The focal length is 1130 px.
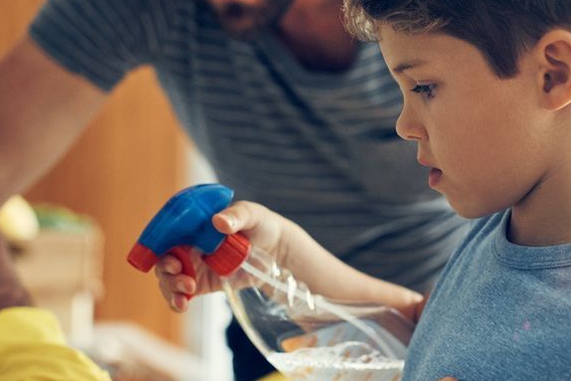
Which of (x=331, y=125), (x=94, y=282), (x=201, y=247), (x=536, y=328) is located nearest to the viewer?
(x=536, y=328)

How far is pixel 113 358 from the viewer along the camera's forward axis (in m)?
2.23

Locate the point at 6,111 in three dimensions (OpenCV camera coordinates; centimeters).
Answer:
(-34, -10, 140)

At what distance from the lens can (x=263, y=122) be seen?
57.0 inches

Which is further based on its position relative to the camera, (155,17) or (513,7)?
(155,17)

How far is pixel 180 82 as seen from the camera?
150cm

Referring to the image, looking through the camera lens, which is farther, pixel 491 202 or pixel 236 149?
pixel 236 149

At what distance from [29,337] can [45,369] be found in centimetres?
10

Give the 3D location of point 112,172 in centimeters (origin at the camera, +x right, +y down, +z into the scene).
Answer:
(-51, -5, 334)

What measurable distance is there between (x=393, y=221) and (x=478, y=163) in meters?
0.67

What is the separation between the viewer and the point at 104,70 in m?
1.43

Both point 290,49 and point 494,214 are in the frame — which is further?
point 290,49

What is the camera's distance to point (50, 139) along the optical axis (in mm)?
1430

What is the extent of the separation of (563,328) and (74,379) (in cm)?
40

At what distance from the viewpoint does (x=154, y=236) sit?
832 mm

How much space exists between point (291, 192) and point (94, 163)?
1.97 m

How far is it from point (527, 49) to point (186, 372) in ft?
4.50

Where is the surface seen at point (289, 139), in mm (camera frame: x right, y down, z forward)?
(5, -66, 1450)

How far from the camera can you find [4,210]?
2485 millimetres

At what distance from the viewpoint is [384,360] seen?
3.22ft

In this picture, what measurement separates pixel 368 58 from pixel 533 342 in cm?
72

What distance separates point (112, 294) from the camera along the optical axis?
3.35 meters

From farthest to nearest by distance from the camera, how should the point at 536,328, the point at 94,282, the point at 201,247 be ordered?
the point at 94,282 > the point at 201,247 > the point at 536,328
